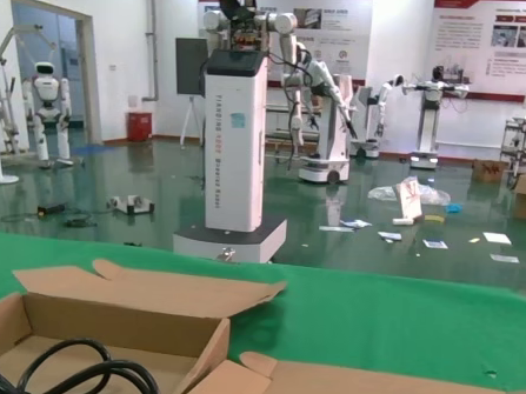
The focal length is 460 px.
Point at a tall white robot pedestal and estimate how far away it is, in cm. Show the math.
Pixel: (235, 225)
Endpoints: (228, 248), (253, 51)
Apparent size = √((253 − 228)² + (248 − 51)²) = 199 px
Physical size ≈ 106.9 cm
Depth = focal length × physical size ÷ apparent size = 460 × 106.9 ÷ 199 = 247.1 cm
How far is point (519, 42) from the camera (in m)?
6.16
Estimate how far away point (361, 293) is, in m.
0.70
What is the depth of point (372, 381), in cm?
47.4
